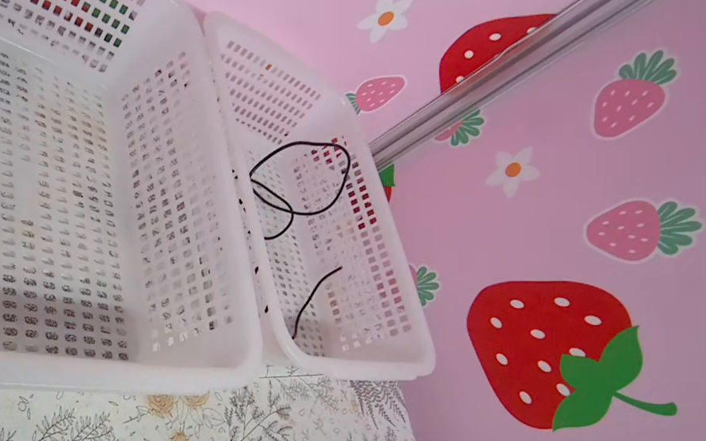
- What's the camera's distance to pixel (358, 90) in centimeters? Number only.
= 79.7
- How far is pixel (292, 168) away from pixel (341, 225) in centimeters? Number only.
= 10.5
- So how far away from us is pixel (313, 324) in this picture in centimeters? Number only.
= 63.0
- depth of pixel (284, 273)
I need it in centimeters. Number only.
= 62.2
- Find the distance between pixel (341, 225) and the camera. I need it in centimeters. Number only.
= 68.1
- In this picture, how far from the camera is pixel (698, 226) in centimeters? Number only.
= 70.0
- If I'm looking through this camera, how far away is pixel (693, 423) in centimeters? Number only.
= 65.3
